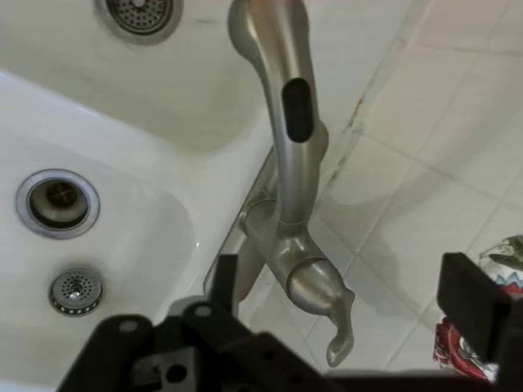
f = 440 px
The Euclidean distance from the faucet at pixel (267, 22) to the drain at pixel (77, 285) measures 566 millimetres.
